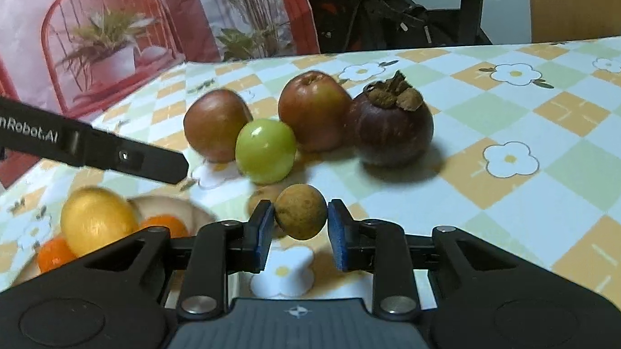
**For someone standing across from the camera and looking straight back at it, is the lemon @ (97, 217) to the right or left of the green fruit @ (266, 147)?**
Right

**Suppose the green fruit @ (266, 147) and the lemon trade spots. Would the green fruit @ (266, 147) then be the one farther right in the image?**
No

